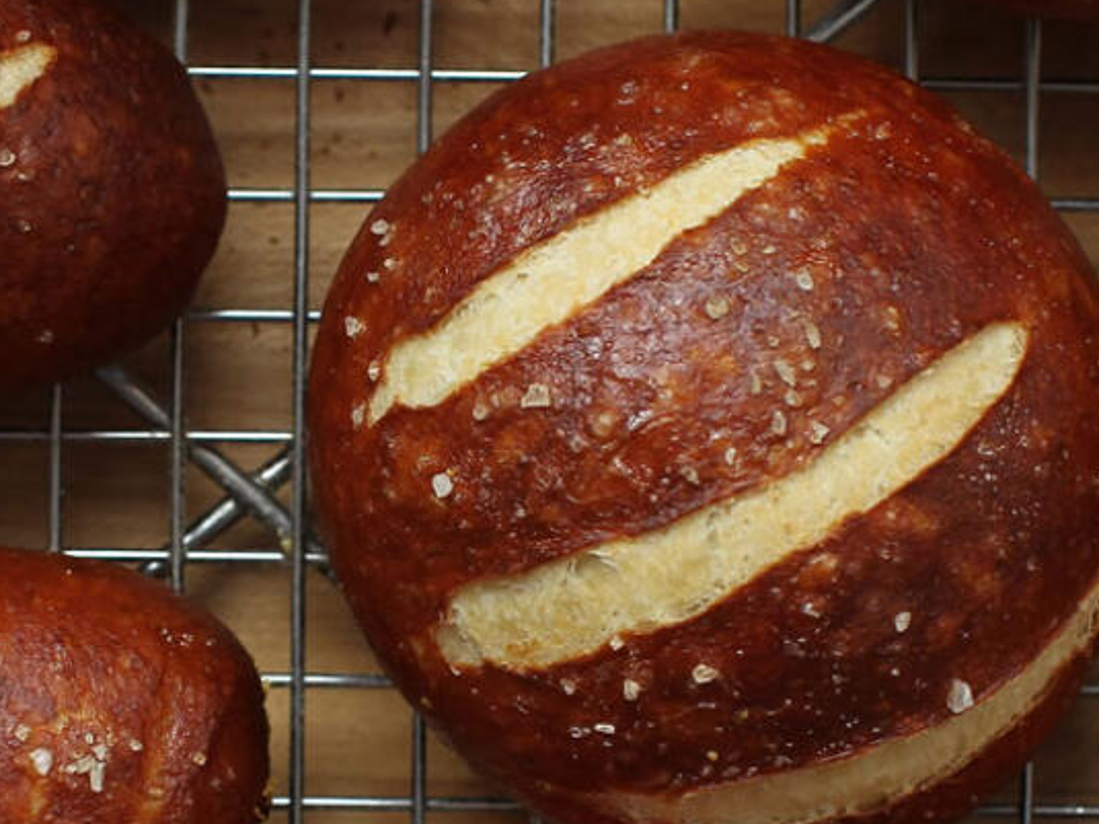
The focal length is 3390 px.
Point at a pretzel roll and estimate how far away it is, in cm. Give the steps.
Pixel: (726, 451)
Edge pixels: (483, 109), (974, 798)
Size in the image = sqrt((974 - 483)^2 + (798 - 109)^2) = 846 px
Actual size ≈ 8.8 cm
Distance = focal length * actual size / size in the image = 3390 * 8.8 / 846 = 35.3 cm
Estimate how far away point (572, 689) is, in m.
0.355
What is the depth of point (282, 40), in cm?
40.5
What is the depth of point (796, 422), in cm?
34.4
